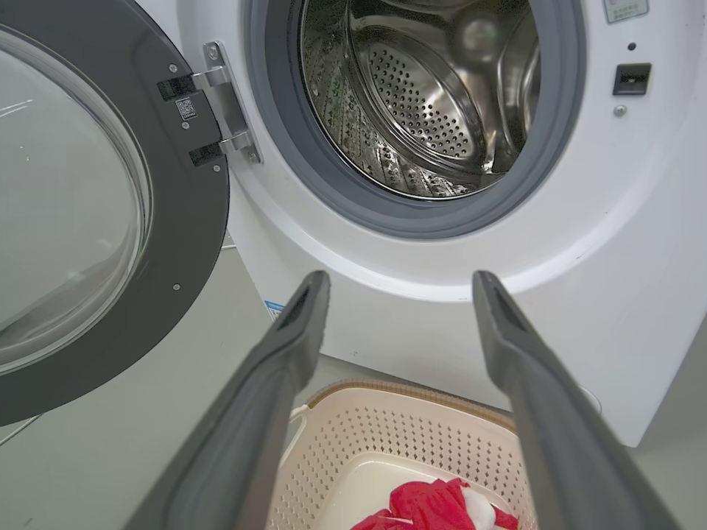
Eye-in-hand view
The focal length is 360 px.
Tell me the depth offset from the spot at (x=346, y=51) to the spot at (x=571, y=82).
Roughly -433mm

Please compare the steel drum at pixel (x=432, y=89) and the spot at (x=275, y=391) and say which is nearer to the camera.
The spot at (x=275, y=391)

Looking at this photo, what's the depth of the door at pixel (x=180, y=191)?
Roughly 425mm

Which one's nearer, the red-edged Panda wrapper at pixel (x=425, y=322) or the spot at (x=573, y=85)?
I don't see any red-edged Panda wrapper in this image.

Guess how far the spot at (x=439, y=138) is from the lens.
Roughly 722mm

